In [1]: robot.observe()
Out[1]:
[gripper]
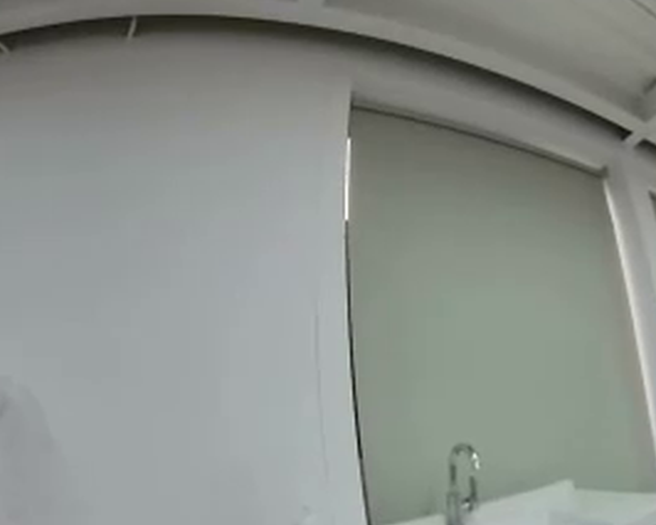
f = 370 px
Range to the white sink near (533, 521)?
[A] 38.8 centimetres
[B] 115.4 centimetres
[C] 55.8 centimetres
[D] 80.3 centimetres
D

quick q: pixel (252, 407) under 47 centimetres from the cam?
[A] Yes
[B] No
B

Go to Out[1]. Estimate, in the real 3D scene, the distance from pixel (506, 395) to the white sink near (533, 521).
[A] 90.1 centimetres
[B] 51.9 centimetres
B

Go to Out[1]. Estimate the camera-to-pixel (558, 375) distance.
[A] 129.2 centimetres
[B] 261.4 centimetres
A

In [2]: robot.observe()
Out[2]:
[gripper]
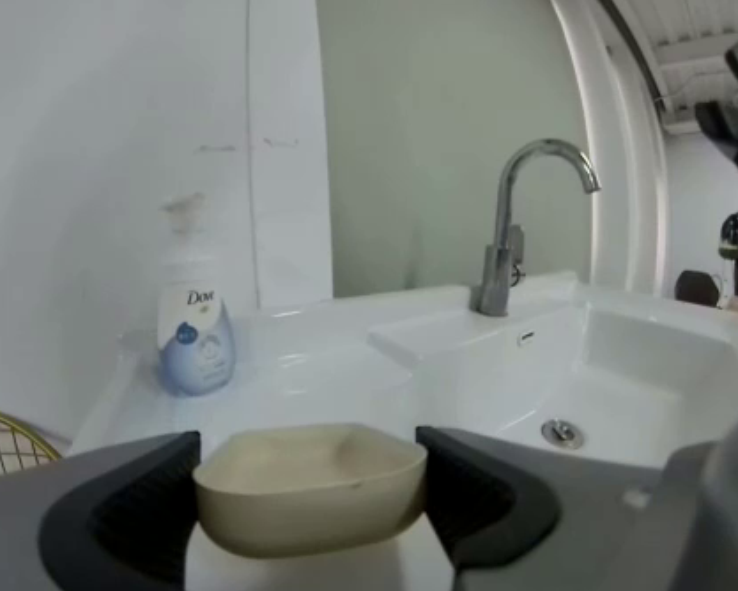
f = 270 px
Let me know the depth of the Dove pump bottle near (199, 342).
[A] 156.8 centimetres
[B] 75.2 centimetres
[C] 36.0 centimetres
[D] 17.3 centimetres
D

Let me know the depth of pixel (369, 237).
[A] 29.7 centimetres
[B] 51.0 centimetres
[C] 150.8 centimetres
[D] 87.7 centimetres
B

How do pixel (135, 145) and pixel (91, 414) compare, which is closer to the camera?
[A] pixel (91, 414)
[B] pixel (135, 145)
A

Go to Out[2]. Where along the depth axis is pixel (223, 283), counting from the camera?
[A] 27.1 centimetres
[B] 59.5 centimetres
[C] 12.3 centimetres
A

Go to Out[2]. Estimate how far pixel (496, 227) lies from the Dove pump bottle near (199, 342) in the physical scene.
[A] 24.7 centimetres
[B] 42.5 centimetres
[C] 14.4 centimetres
B

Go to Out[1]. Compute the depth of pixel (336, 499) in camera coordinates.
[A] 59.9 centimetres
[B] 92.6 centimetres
B

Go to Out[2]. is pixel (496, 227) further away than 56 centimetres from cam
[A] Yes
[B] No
B

